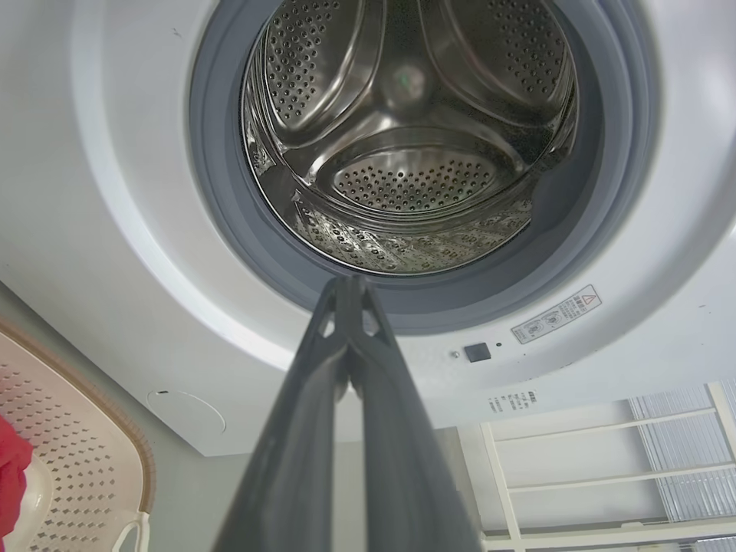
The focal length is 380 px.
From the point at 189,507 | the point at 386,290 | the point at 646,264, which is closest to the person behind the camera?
the point at 646,264

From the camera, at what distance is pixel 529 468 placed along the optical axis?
7.810 feet

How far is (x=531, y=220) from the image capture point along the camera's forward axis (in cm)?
37.1

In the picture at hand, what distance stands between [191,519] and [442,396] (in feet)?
1.45

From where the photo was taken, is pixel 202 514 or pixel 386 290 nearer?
pixel 386 290

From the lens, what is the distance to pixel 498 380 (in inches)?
15.64

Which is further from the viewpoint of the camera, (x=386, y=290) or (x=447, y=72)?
(x=447, y=72)

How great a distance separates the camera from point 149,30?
0.819 feet

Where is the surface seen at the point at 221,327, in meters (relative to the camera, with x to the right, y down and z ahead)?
(-0.155, 0.055, 0.396)

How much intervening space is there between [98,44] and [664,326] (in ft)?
1.64

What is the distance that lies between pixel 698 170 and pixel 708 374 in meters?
0.21

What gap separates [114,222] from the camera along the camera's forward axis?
12.80 inches

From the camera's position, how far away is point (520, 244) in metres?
0.37

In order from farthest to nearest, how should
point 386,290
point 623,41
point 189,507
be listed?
point 189,507 → point 386,290 → point 623,41

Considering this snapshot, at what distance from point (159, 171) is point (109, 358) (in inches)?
10.90

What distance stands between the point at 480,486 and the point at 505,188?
2.23 metres

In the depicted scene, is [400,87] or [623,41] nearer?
[623,41]

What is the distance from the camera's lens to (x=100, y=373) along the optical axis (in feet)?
1.58

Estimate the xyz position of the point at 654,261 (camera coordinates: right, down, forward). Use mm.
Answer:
(233, -11, 308)

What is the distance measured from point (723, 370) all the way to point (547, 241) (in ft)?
0.69

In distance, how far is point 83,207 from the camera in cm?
32.0

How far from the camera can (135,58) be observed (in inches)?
10.28

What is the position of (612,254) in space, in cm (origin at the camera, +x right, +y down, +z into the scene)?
(20.0, -1.8, 31.1)
